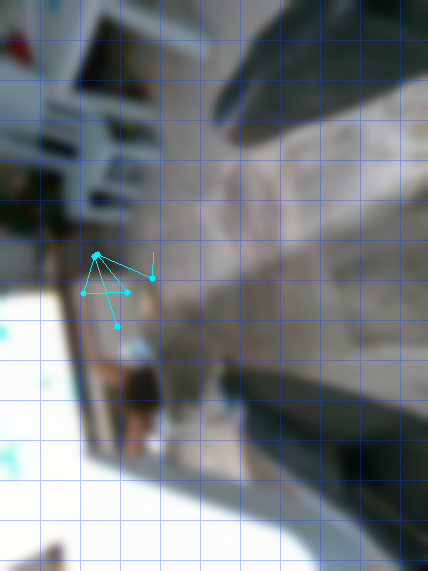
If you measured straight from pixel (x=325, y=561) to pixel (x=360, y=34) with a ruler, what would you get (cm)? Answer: 26.7 centimeters
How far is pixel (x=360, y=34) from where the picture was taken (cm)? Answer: 6.0 centimeters
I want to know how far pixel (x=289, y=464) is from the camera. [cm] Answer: 6.4 centimeters
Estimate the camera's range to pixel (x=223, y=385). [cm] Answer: 9.0 centimeters
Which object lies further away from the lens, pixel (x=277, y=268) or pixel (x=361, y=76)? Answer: Pixel (x=277, y=268)
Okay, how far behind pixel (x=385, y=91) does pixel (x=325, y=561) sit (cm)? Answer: 14.3 centimeters
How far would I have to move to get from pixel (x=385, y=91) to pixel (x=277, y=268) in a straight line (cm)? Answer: 107.7 centimeters
